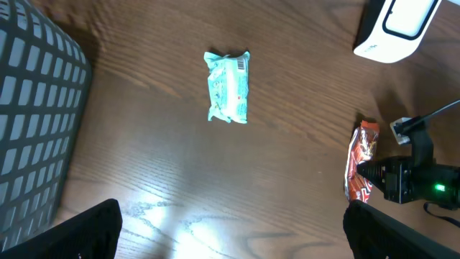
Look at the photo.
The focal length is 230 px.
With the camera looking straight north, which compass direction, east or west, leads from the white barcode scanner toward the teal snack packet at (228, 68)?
west
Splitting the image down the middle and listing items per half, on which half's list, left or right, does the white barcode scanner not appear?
left
